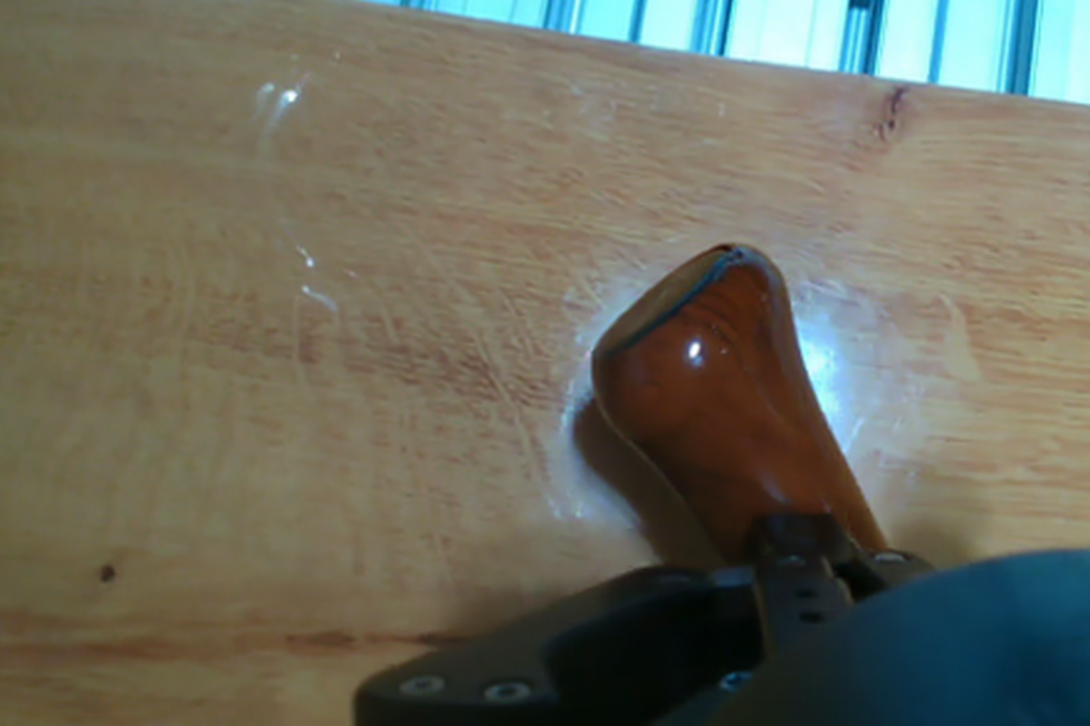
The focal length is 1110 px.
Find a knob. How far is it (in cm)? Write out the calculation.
Position in the image: (705, 396)
Endpoints: (647, 456), (813, 392)
Apparent span = √((813 - 647)² + (456 - 392)²) = 178 px
Real span ≈ 3.4 cm
Depth = focal length × real span / apparent span = 1110 × 3.4 / 178 = 21.2 cm
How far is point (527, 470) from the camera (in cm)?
31.2
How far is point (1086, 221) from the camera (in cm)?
32.2
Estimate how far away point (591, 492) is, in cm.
31.0
